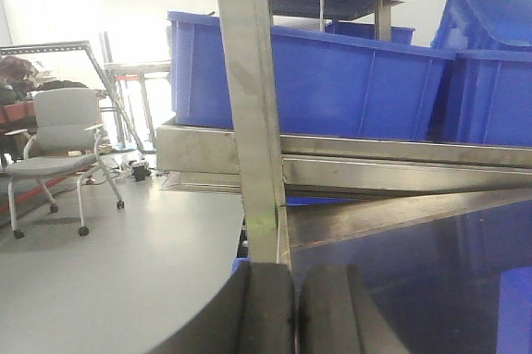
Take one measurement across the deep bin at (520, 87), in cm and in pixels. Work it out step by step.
Actual size ≈ 14.2 cm
Endpoints: (517, 145), (522, 52)
Size in pixels = √((522 − 517)² + (145 − 52)²) = 93 px
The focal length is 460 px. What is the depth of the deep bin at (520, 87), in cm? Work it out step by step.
Distance = focal length × actual size / size in pixels = 460 × 14.2 / 93 = 70.2 cm
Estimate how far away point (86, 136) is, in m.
2.551
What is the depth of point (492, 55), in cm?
68.9
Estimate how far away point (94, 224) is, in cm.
251.7
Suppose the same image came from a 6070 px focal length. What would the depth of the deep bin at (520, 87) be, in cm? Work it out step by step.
Distance = focal length × actual size / size in pixels = 6070 × 14.2 / 93 = 926.8 cm
